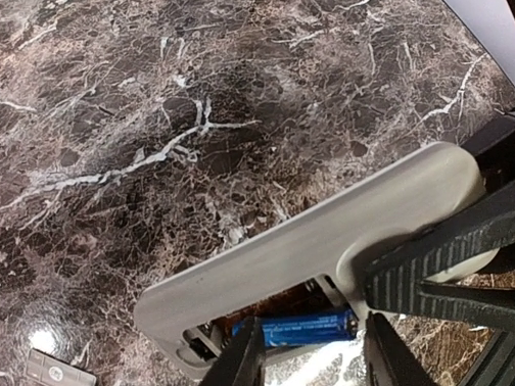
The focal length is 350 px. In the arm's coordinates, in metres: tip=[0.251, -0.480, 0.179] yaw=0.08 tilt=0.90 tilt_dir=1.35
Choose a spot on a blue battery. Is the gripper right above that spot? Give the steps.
Blue battery: pixel (321, 327)
Where the gripper would land: (310, 328)
Gap right in the picture ≈ 0.003 m
Gap up in the picture ≈ 0.001 m
Picture right, in the arm's axes = (cos(yaw), sin(yaw)) = (cos(0.08), sin(0.08)) = (0.997, 0.080)
Picture up, in the arm's axes = (-sin(yaw), cos(yaw)) = (-0.080, 0.997)
Move = gap right × picture right + gap up × picture up = 0.003 × (0.997, 0.080) + 0.001 × (-0.080, 0.997) = (0.003, 0.001) m
New position = tip + move = (0.251, -0.480) + (0.003, 0.001) = (0.254, -0.479) m
Distance to move = √(0.003² + 0.001²) = 0.003 m
Lined up (within 0.02 m)? 0.003 < 0.02, so yes
